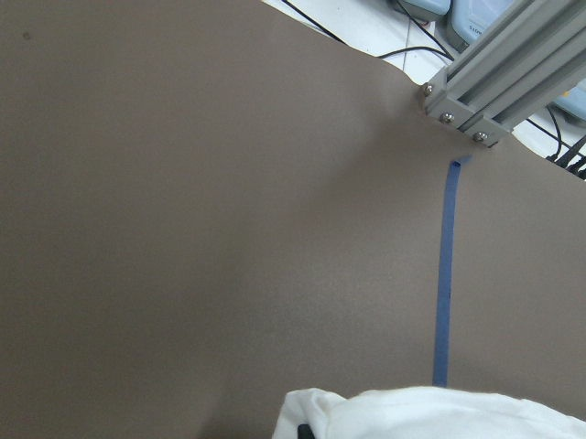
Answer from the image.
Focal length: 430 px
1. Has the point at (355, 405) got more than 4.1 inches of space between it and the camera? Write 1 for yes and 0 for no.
1
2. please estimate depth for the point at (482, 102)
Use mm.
Approx. 302 millimeters.
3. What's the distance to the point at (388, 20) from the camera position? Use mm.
Approx. 543 millimeters.
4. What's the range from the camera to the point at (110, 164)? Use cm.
Approx. 21.3 centimeters.
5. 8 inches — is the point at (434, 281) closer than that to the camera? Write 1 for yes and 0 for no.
0
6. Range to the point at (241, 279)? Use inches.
Approx. 8.5 inches.
